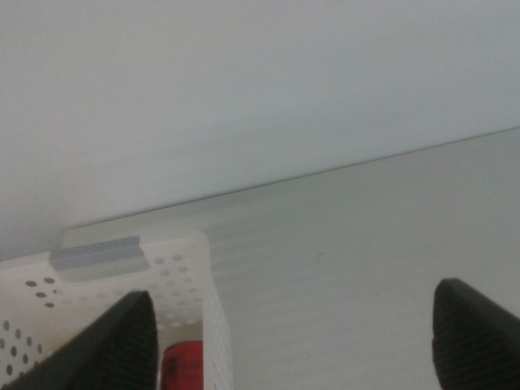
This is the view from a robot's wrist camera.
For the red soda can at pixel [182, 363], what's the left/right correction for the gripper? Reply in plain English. Roughly 3.7 inches left for the red soda can at pixel [182, 363].
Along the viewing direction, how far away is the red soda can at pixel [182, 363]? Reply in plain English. Depth: 17.7 inches.
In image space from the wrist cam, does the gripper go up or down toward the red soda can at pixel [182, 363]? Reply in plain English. The answer is down.
